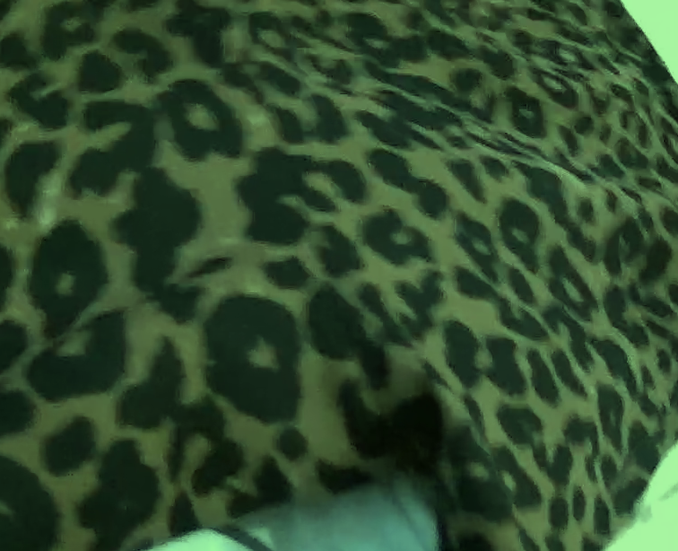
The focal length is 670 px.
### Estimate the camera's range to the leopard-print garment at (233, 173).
The leopard-print garment at (233, 173) sits about 158 mm away.

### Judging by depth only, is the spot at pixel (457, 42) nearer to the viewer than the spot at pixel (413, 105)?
No.

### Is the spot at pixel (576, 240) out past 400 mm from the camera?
No.

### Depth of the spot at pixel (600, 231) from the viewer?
Approximately 223 mm.

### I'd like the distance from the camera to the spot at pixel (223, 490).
About 144 mm.

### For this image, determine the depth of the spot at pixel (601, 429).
Close to 189 mm.

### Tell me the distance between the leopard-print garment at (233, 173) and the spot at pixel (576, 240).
Around 121 mm.

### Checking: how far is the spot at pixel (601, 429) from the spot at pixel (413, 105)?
Somewhere around 120 mm.

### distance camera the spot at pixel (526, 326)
It's roughly 186 mm from the lens.

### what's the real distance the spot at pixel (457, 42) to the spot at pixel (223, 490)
That's roughly 194 mm.

